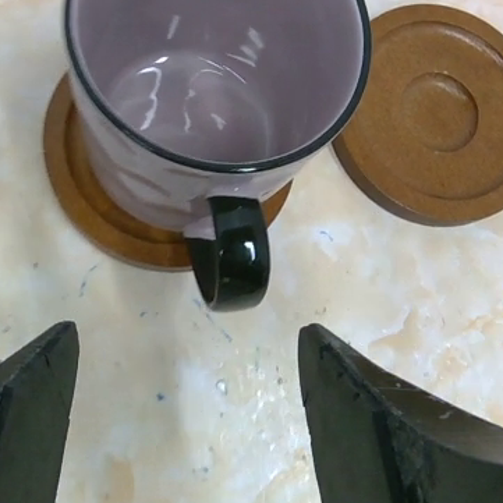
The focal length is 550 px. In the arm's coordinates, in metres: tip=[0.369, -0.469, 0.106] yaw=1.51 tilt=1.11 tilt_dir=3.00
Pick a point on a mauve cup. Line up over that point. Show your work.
Mauve cup: pixel (220, 45)
Where the gripper would land: (161, 359)
Gap right in the image ≈ 0.018 m
Gap up in the image ≈ 0.119 m
Image right, in the arm's axes = (cos(yaw), sin(yaw)) = (cos(1.51), sin(1.51)) = (0.061, 0.998)
Image up, in the arm's axes = (-sin(yaw), cos(yaw)) = (-0.998, 0.061)
Move = gap right × image right + gap up × image up = 0.018 × (0.061, 0.998) + 0.119 × (-0.998, 0.061) = (-0.118, 0.025) m
Goal = tip + move = (0.369, -0.469) + (-0.118, 0.025) = (0.251, -0.444) m
Length of the move = √((-0.118)² + 0.025²) = 0.121 m
Lined up already (within 0.02 m)? 0.121 ≥ 0.02, so no
